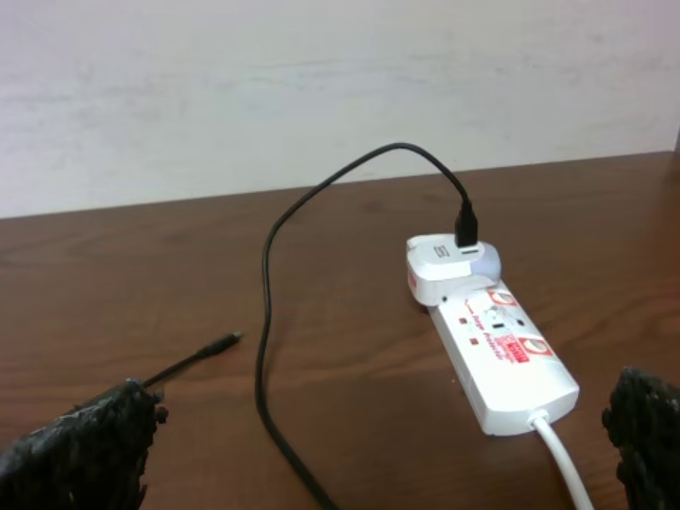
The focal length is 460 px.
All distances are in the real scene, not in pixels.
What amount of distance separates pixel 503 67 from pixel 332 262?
343mm

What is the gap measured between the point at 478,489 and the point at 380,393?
87 mm

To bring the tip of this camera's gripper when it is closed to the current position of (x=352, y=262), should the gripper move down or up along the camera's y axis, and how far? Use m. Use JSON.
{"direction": "up", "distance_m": 0.027}

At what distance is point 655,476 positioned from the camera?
7.9 centimetres

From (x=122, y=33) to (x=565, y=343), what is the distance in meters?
0.534

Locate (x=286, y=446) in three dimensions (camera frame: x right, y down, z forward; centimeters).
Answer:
(-3.1, 11.6, 27.9)

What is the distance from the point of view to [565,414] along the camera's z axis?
28.0 cm

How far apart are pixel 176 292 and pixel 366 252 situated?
0.603 feet

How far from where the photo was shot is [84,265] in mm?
493

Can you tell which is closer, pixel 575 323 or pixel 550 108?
pixel 575 323

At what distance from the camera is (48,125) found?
545 millimetres

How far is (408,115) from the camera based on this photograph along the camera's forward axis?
1.913 feet

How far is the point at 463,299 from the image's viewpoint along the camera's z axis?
34.1 cm

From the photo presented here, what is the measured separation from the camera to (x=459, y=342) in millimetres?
310

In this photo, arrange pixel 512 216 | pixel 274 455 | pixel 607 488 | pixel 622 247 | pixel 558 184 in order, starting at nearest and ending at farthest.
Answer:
pixel 607 488, pixel 274 455, pixel 622 247, pixel 512 216, pixel 558 184

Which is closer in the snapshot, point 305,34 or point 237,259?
point 237,259

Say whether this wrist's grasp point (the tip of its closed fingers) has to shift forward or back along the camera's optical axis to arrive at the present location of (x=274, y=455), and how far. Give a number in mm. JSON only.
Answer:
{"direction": "forward", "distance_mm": 182}

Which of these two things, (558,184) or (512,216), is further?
(558,184)

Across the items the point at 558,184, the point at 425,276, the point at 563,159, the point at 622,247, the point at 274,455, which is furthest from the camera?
the point at 563,159

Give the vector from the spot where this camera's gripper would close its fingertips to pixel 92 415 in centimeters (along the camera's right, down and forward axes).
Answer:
(-4.8, -0.7, -1.4)

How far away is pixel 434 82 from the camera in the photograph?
0.566m

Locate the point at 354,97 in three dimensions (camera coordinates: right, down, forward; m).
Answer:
(0.019, -0.195, 0.565)

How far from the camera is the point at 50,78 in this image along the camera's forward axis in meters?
0.521

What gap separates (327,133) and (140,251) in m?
0.260

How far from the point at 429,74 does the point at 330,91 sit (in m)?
0.125

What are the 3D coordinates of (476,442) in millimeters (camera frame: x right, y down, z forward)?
(81, 112, 268)

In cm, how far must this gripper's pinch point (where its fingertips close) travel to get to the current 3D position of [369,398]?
22.1
